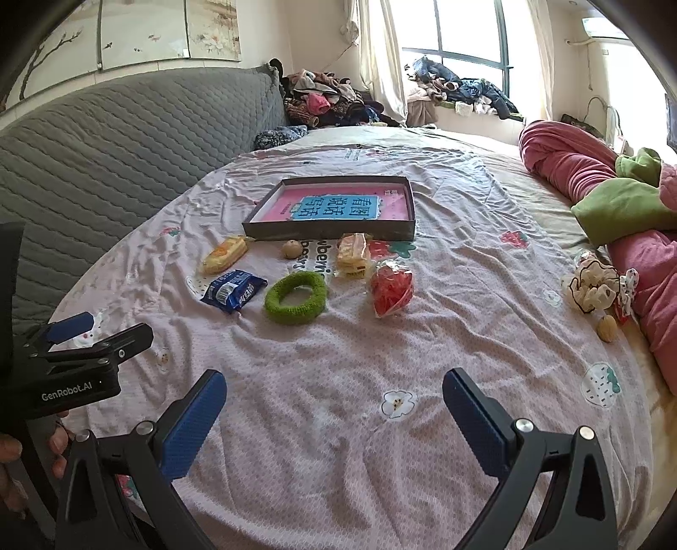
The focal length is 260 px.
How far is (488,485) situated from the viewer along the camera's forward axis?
13.4cm

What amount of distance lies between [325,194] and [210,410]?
52.3 cm

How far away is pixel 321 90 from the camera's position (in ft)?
5.432

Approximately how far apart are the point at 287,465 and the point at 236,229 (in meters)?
0.449

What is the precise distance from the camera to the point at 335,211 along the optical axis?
18.64 inches

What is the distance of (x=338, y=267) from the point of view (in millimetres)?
333

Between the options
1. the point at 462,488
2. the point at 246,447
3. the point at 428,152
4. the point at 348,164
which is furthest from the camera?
the point at 428,152

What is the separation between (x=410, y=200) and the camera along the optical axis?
462 millimetres

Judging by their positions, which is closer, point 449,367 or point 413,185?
point 449,367

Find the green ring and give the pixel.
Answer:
(296, 298)

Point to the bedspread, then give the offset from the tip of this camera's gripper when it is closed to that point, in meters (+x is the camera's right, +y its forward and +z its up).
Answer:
(339, 359), offset (0.001, 0.112, -0.024)

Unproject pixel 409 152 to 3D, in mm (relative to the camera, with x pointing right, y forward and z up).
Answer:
(264, 810, 519)

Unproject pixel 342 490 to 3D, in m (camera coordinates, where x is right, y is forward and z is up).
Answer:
(0.005, 0.151, -0.142)

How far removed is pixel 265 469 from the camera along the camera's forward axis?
6.53 inches

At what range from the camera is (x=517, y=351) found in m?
0.220

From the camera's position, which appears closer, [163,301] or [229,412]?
[229,412]

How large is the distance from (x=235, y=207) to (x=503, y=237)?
23.08 inches

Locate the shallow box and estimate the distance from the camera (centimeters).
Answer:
[327,230], 40.7 centimeters

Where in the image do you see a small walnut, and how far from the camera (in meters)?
(290, 249), 0.387 meters

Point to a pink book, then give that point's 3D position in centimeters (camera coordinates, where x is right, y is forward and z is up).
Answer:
(339, 207), at (0.5, 48.3, 17.0)

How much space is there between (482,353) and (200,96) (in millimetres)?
1504

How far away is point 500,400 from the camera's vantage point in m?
0.183
